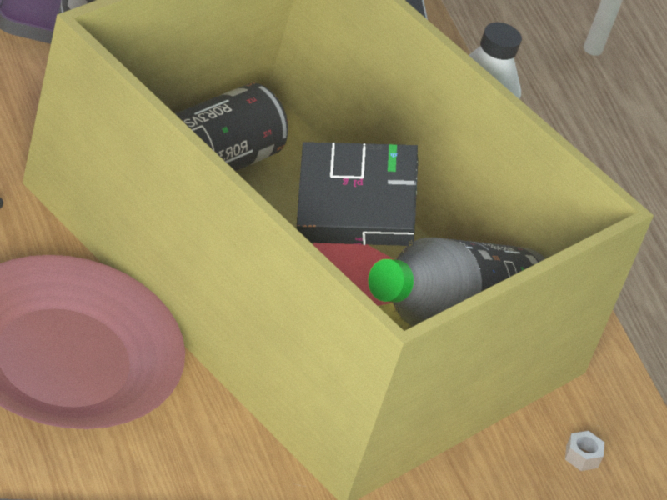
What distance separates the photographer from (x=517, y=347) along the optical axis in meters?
1.882

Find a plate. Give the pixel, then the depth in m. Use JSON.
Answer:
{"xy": [83, 343], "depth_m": 1.902}

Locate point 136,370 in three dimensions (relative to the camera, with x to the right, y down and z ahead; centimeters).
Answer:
(-14.4, 8.8, 189.2)

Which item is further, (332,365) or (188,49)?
(188,49)

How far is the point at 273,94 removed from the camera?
2.065 metres

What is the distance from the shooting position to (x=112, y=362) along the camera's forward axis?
74.62 inches

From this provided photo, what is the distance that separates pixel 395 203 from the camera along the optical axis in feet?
6.091

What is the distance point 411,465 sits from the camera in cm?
188.8

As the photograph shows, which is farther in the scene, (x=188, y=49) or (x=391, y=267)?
(x=188, y=49)

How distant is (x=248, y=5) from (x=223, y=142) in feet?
0.383

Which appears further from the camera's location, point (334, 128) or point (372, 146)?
point (334, 128)

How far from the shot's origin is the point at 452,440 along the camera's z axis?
6.271 ft

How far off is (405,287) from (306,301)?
7.3 centimetres

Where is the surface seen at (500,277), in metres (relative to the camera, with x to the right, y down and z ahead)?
(0.122, 0.020, 1.892)

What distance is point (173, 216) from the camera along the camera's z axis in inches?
74.16

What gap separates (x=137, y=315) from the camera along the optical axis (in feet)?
6.307

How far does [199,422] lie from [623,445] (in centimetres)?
32.8

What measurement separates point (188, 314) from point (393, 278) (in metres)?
0.176
